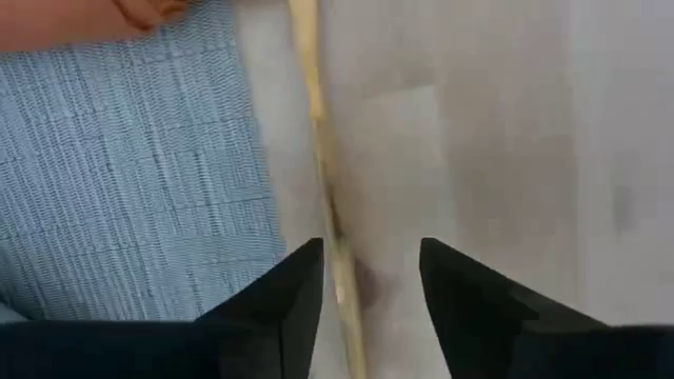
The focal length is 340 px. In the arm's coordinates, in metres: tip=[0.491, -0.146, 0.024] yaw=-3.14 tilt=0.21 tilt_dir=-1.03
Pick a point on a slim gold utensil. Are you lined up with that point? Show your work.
Slim gold utensil: at (321, 190)
Spot straight below the gripper: (371, 231)
Gap right in the image ≈ -0.019 m
Gap up in the image ≈ 0.016 m
Image right, in the arm's axes = (cos(yaw), sin(yaw)) = (cos(-3.14), sin(-3.14)) = (-1.000, -0.002)
Image up, in the arm's axes = (-sin(yaw), cos(yaw)) = (0.002, -1.000)
Move = gap right × image right + gap up × image up = -0.019 × (-1.000, -0.002) + 0.016 × (0.002, -1.000) = (0.019, -0.016) m
New position = tip + move = (0.491, -0.146) + (0.019, -0.016) = (0.510, -0.162) m
Length of the move = √(0.019² + (-0.016)²) = 0.025 m
Lined up (within 0.02 m)? 0.025 ≥ 0.02, so no
